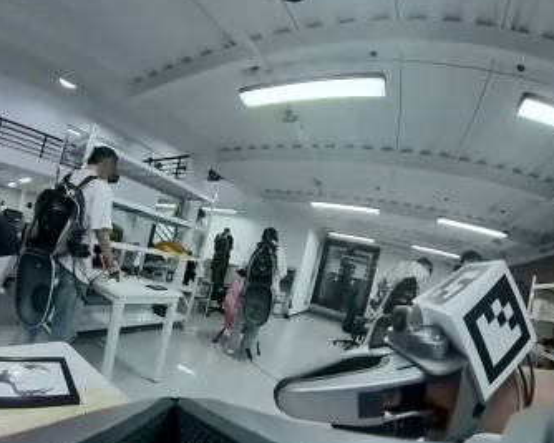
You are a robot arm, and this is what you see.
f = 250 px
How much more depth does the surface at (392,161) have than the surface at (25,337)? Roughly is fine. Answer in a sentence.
From the viewpoint, the surface at (392,161) is farther than the surface at (25,337) by approximately 8 ft.
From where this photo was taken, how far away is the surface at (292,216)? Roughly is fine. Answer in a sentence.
The range from the camera to the surface at (292,216) is 19 ft.
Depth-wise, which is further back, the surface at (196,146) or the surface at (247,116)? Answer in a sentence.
Between the surface at (247,116) and the surface at (196,146), the one that lies farther from the camera is the surface at (196,146).
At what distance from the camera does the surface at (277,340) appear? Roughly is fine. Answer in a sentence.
Along the camera's viewing axis, the surface at (277,340) is 12 ft out.
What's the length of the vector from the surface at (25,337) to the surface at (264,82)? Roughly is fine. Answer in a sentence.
Going straight from the surface at (25,337) to the surface at (264,82) covers 10 ft.
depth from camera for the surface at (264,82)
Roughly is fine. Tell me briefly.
The camera depth at the surface at (264,82) is 8 ft.
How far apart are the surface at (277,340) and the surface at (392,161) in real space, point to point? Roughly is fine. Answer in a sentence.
Taking depth into account, the surface at (277,340) and the surface at (392,161) are 10 ft apart.
